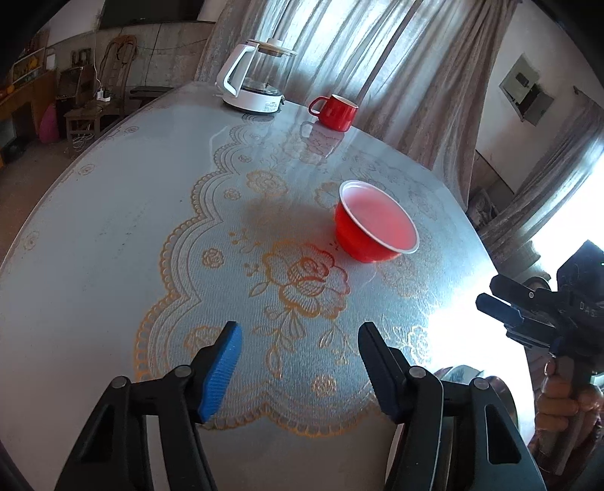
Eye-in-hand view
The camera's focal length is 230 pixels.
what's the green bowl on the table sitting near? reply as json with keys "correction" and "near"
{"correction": "the bowl is red, not green", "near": "a flower pattern on the tablecloth"}
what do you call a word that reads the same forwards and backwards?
it's called a palindrome, like "level".
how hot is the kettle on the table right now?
i can't tell the kettle's temperature from a photo.
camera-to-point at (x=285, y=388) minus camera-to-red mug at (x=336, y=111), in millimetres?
-337
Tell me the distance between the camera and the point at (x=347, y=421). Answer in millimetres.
156
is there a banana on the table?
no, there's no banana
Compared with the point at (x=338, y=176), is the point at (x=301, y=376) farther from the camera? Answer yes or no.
no
